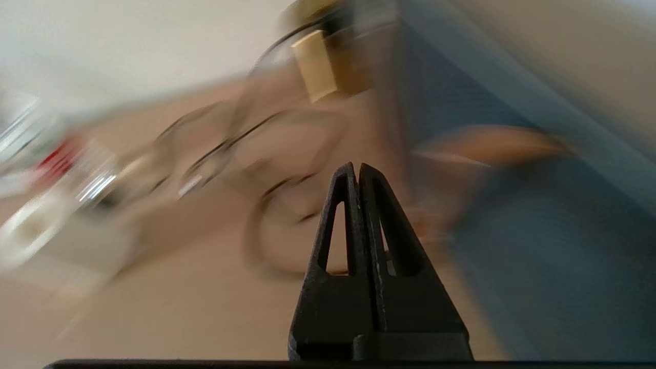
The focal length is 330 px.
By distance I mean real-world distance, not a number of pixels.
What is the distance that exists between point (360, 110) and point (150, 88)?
0.397 metres

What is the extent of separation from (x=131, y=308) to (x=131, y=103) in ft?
1.321

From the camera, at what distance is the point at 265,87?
54.6 centimetres

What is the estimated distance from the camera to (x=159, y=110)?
59.1 centimetres

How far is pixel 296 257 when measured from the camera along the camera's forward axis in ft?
1.249

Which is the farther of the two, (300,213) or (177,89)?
(177,89)

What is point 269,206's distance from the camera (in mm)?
425

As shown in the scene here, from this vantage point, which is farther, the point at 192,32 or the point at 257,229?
the point at 192,32

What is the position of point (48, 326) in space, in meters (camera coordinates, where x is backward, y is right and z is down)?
(-0.407, -0.351, 0.176)

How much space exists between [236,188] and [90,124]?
394 mm

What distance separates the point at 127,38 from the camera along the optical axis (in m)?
0.512

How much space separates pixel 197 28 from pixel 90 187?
0.294 metres

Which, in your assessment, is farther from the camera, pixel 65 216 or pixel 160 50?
pixel 160 50

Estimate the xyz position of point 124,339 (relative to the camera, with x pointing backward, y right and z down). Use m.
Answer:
(-0.376, -0.237, 0.177)

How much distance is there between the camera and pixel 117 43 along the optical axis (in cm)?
51.6

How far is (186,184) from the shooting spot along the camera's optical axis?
0.481 metres

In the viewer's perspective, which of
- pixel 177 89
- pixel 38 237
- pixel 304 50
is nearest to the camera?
pixel 38 237

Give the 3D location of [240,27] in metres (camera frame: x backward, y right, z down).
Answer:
(-0.521, -0.142, -0.251)

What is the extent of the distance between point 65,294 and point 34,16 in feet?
1.297

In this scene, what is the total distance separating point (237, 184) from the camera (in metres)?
0.457

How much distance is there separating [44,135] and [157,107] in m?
0.191

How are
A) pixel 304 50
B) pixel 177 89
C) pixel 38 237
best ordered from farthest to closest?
pixel 177 89 > pixel 304 50 > pixel 38 237

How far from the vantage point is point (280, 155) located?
0.464m
